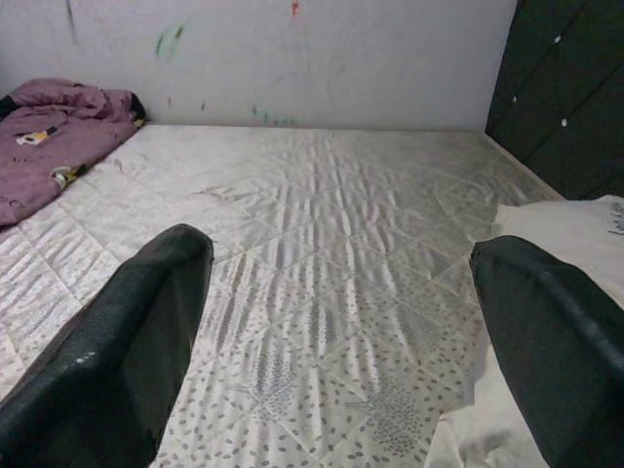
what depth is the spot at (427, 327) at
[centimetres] Around 61.4 centimetres
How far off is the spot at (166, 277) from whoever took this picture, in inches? Around 2.8 inches
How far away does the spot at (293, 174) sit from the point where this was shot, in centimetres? Around 107.6 centimetres
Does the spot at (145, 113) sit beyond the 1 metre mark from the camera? Yes
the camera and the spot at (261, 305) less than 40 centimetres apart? No
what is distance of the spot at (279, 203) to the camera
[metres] Around 0.934 metres
